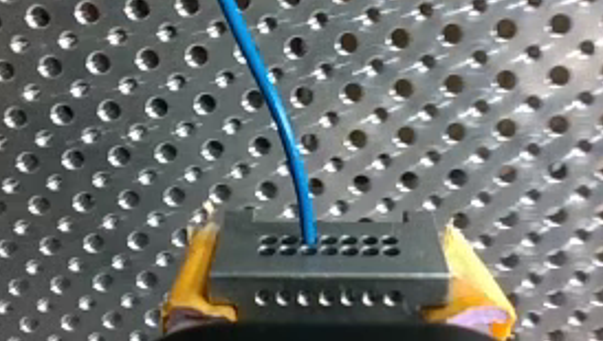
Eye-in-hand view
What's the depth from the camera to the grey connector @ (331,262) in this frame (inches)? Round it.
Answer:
About 5 inches.
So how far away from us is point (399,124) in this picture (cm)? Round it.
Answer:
About 27 centimeters.
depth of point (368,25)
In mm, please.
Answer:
About 254 millimeters.
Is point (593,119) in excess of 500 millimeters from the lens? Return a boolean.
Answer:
False
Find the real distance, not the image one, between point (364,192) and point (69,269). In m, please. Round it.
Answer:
About 0.14 meters.
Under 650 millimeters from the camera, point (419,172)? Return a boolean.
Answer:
True
